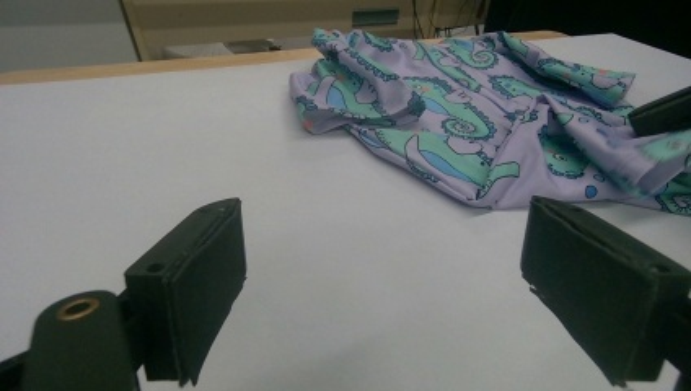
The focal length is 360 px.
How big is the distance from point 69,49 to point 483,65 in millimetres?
1273

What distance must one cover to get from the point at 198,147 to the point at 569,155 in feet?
0.84

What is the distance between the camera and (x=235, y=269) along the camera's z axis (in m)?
0.09

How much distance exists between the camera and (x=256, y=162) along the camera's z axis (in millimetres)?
238

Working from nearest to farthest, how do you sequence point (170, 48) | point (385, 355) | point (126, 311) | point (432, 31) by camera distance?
1. point (126, 311)
2. point (385, 355)
3. point (170, 48)
4. point (432, 31)

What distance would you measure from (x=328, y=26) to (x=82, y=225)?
1418 millimetres

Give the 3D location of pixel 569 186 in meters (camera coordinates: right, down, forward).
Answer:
(0.139, -0.006, 0.219)

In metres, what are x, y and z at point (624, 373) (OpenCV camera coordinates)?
(0.052, 0.033, 0.066)

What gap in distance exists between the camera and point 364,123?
10.50 inches

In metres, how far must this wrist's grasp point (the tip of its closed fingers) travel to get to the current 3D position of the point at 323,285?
0.07

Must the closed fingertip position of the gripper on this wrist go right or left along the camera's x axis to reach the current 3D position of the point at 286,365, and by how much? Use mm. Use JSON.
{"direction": "left", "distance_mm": 33}

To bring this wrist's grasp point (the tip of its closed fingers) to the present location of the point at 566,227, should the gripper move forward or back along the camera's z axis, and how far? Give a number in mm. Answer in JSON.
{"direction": "back", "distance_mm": 34}

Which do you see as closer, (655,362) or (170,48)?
(655,362)

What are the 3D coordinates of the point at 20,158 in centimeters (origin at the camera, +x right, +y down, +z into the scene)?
(-21.1, -2.4, 22.7)

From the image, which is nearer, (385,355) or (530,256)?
(530,256)

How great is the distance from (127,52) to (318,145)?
4.040 feet

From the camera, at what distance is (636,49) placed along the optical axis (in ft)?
1.58

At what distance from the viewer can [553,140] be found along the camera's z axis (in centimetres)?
25.0

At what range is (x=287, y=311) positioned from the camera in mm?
153

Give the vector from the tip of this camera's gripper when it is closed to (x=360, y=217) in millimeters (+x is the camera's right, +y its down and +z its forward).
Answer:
(-1, 5, 88)

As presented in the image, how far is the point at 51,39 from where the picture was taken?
1062 mm

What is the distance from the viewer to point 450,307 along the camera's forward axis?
159mm

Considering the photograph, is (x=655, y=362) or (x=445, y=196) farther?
(x=445, y=196)

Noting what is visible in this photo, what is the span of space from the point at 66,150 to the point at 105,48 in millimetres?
1159

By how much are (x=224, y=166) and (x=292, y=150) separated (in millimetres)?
48

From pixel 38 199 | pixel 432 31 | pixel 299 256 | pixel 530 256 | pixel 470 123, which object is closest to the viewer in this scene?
pixel 530 256

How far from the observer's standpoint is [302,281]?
16.6cm
